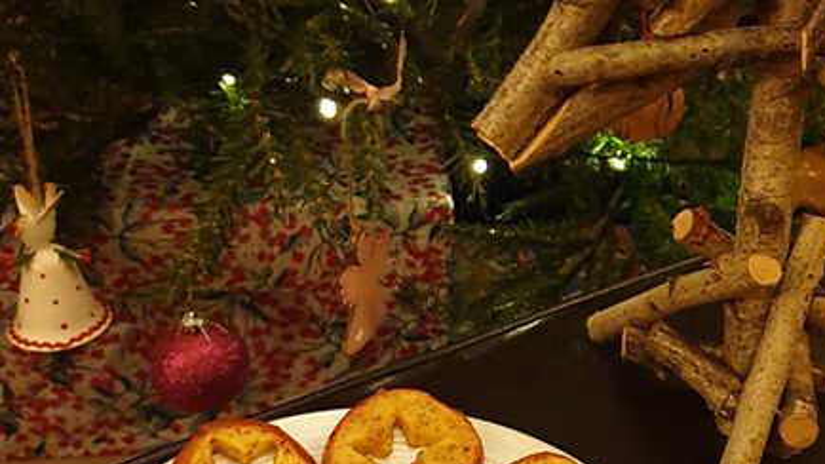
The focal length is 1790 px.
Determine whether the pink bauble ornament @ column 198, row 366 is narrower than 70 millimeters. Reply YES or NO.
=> YES
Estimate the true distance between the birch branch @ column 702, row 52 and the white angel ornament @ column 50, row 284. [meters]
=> roughly 0.355 meters
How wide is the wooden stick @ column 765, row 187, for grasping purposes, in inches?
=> Maybe 0.8 inches.
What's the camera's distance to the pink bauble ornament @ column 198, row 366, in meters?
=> The pink bauble ornament @ column 198, row 366 sits about 0.888 meters away.
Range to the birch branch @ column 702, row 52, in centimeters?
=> About 68.6 centimeters from the camera.
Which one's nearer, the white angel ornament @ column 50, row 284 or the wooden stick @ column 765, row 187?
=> the wooden stick
